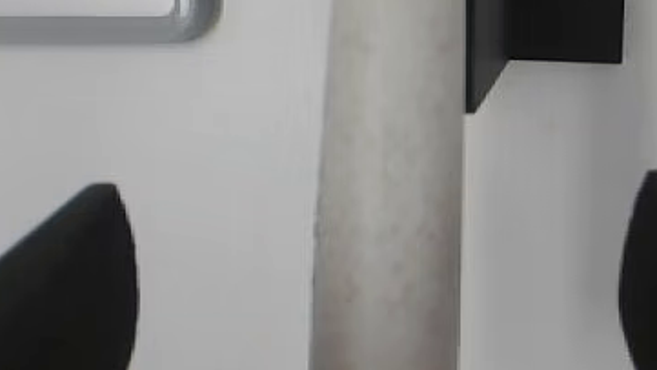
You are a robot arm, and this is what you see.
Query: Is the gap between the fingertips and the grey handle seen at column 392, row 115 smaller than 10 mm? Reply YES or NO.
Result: NO
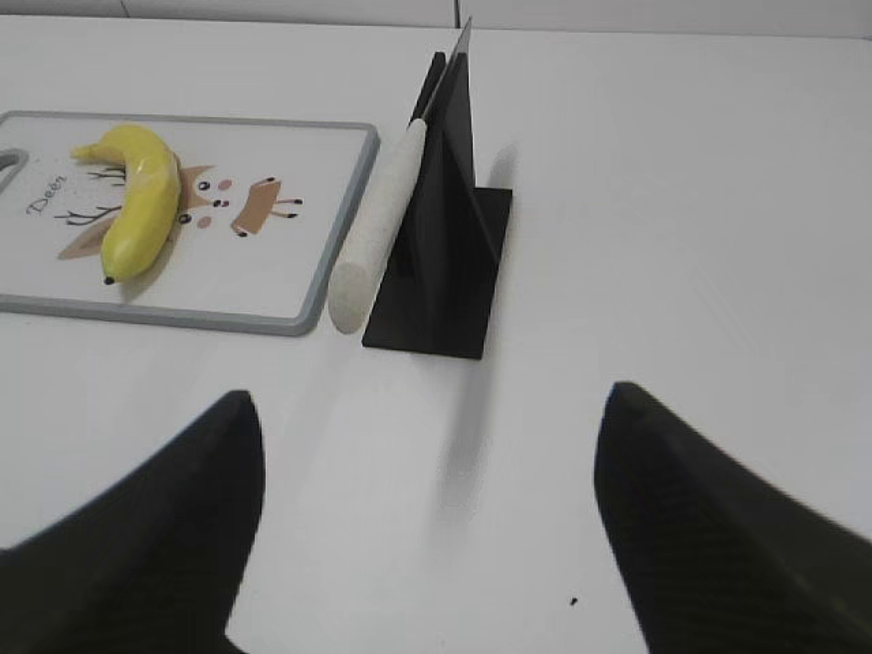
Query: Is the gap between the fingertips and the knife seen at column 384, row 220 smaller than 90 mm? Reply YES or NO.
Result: NO
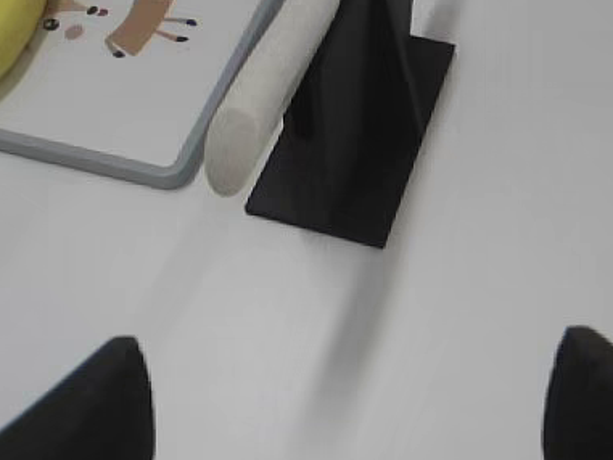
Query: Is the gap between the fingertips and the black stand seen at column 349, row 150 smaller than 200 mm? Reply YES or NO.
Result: NO
